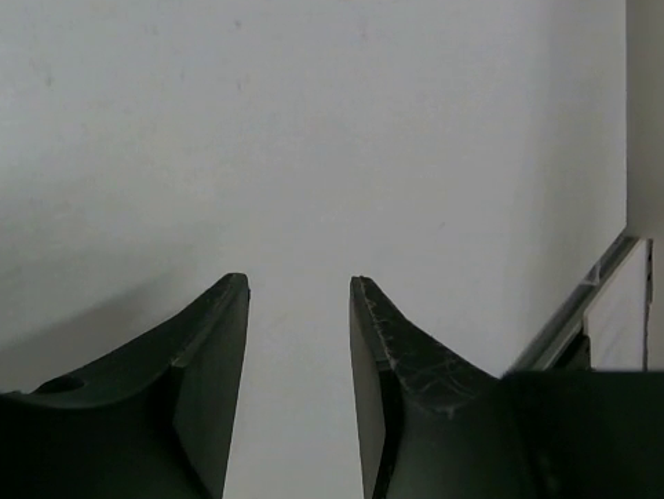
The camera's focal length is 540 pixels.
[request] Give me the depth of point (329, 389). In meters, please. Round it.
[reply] It's 0.28 meters away.
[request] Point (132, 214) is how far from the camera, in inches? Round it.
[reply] 7 inches or so.
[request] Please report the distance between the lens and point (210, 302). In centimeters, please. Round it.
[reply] The camera is 12 centimeters from point (210, 302).
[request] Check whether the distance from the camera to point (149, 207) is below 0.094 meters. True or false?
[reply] False
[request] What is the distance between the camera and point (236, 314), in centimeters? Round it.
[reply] 14 centimeters from the camera.
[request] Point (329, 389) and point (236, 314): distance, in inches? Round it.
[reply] About 6 inches.
